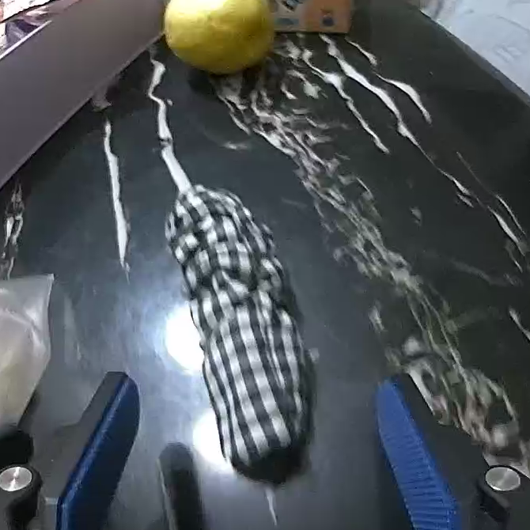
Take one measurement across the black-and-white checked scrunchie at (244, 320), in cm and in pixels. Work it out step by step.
Actual size ≈ 2.9 cm
Edge pixels: (199, 343), (297, 317)
Size in pixels = √((297 − 199)² + (343 − 317)²) = 101 px
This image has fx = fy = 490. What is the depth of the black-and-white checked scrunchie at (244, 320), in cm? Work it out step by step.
Depth = focal length × actual size ÷ size in pixels = 490 × 2.9 ÷ 101 = 14.1 cm
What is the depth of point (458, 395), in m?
0.132
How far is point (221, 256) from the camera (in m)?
0.144
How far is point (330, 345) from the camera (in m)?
0.149
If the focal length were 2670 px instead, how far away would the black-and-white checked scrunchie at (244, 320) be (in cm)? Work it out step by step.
Depth = focal length × actual size ÷ size in pixels = 2670 × 2.9 ÷ 101 = 76.7 cm
